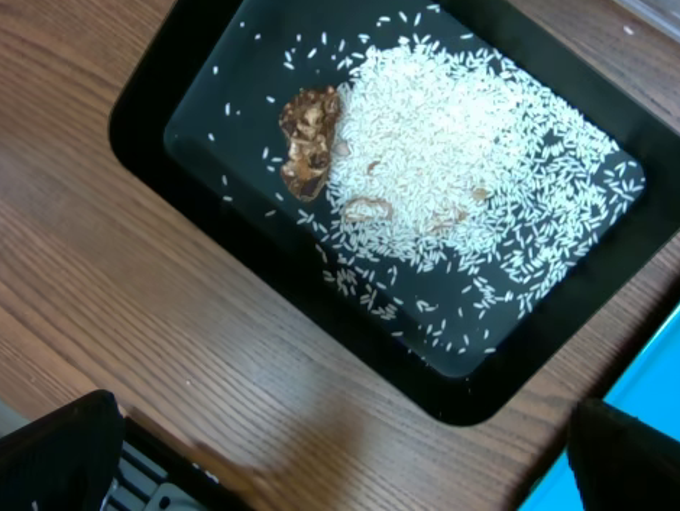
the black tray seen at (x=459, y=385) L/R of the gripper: Right
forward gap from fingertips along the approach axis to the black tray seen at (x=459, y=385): 15 centimeters
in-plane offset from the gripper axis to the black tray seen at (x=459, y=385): 7 centimeters to the right and 13 centimeters down
